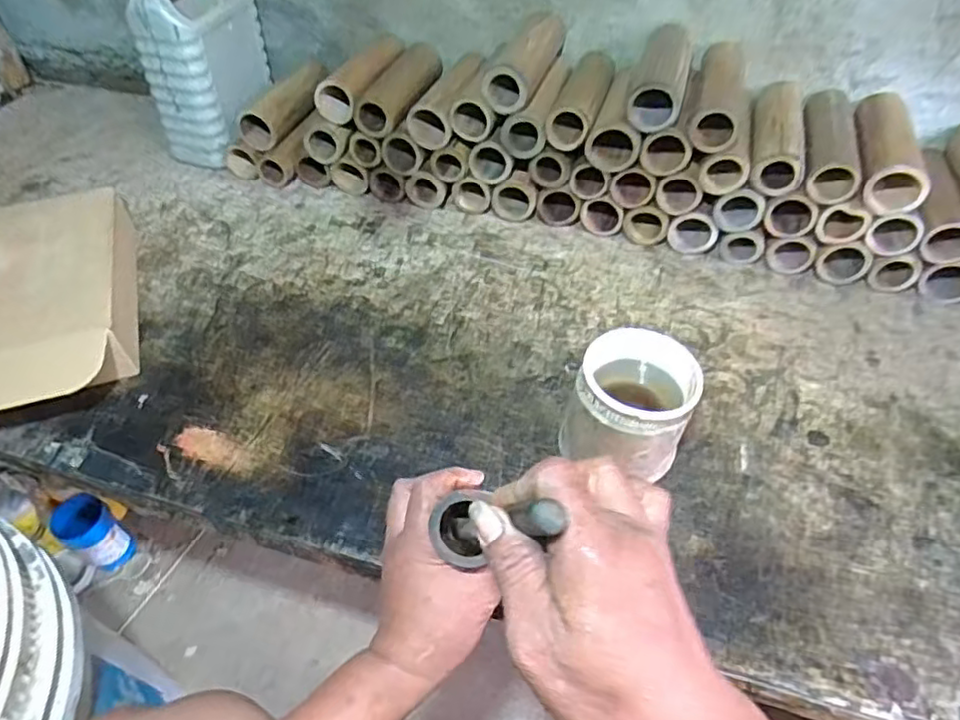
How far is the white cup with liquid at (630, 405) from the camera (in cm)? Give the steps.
Endpoints: (672, 337), (626, 469)
Physical size ~ 12.6 cm
Size in the image = sqrt((672 - 626)**2 + (469 - 337)**2) = 140 px
Focal length ~ 640 px
Depth = focal length * physical size / size in the image = 640 * 12.6 / 140 = 57.6 cm
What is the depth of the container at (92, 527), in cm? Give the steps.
Endpoints: (61, 501), (118, 569)
Physical size ~ 15.5 cm
Size in the image = sqrt((118 - 61)**2 + (569 - 501)**2) = 89 px
Depth = focal length * physical size / size in the image = 640 * 15.5 / 89 = 111.5 cm
